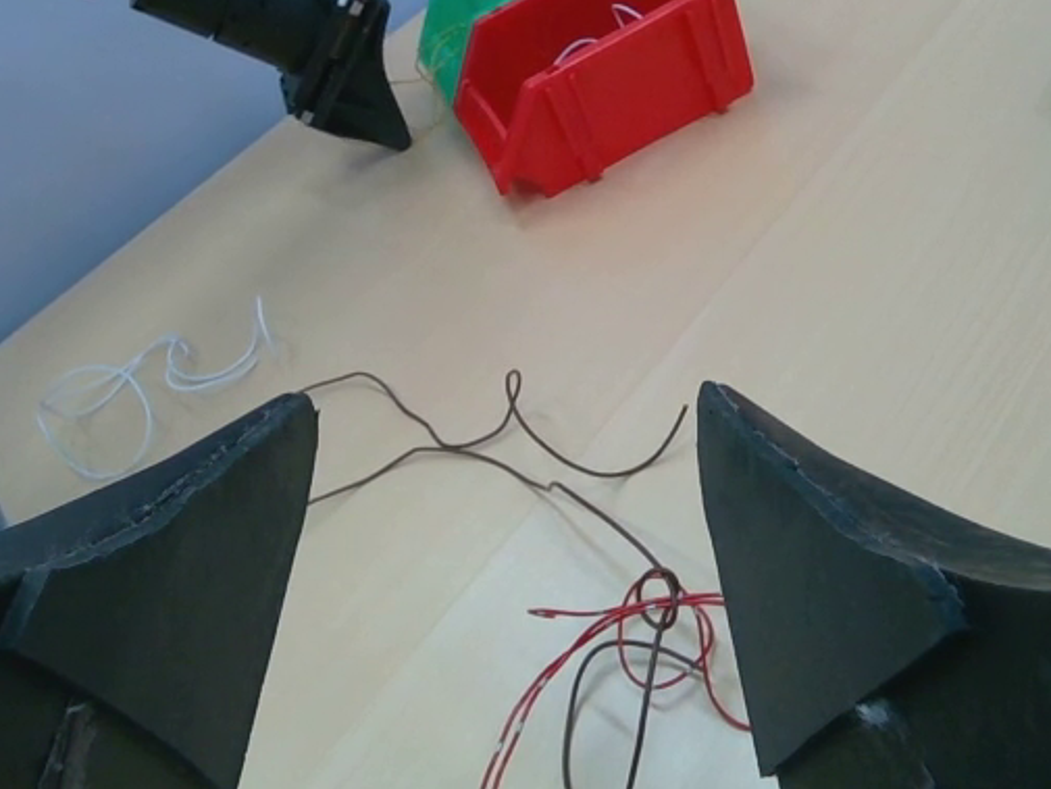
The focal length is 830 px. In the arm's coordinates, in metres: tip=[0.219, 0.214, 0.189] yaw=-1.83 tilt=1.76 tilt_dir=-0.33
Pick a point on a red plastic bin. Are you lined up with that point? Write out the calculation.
Red plastic bin: at (550, 119)
Going straight down, the gripper lands at: (720, 773)
Error right in the image ≈ -0.021 m
Error up in the image ≈ 0.318 m
Image right, in the arm's axes = (cos(yaw), sin(yaw)) = (cos(-1.83), sin(-1.83)) = (-0.256, -0.967)
Image up, in the arm's axes = (-sin(yaw), cos(yaw)) = (0.967, -0.256)
Move = error right * image right + error up * image up = -0.021 * (-0.256, -0.967) + 0.318 * (0.967, -0.256) = (0.313, -0.061) m
Goal = tip + move = (0.219, 0.214) + (0.313, -0.061) = (0.532, 0.153) m
Distance to move = sqrt(0.313^2 + (-0.061)^2) = 0.319 m
Lined up (within 0.02 m)? 0.319 >= 0.02, so no
